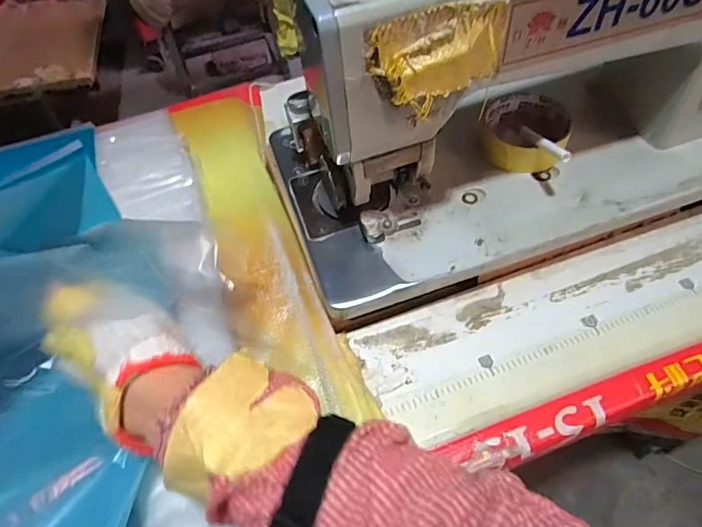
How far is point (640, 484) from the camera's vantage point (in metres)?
1.025

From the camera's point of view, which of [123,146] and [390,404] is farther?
[123,146]

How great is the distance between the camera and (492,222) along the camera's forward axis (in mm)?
430

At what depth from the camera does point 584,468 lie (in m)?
1.016

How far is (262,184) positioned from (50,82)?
4.388ft

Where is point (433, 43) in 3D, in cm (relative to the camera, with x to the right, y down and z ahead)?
(5.0, -13.3, 29.4)

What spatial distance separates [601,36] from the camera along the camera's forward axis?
0.337 m

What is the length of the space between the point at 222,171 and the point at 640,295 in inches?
16.93

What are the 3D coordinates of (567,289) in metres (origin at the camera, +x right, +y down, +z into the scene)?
(0.200, 0.024, 0.447)

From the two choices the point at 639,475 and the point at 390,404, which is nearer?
the point at 390,404

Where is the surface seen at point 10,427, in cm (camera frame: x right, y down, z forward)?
(-25.0, 12.0, 35.5)

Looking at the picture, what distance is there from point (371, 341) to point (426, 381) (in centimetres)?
5.9

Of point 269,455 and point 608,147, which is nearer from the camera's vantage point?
point 269,455

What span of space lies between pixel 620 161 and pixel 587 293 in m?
0.133

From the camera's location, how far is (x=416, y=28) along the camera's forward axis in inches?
11.43

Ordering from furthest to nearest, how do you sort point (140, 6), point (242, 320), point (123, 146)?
point (140, 6)
point (123, 146)
point (242, 320)

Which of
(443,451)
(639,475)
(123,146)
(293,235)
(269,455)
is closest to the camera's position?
(269,455)

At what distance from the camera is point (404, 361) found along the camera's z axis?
416 mm

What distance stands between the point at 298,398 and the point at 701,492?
1142 mm

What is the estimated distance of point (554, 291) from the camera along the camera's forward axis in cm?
44.6

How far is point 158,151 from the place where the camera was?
527mm

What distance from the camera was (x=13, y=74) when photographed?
149.8cm

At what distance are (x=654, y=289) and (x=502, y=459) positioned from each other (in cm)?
21.7
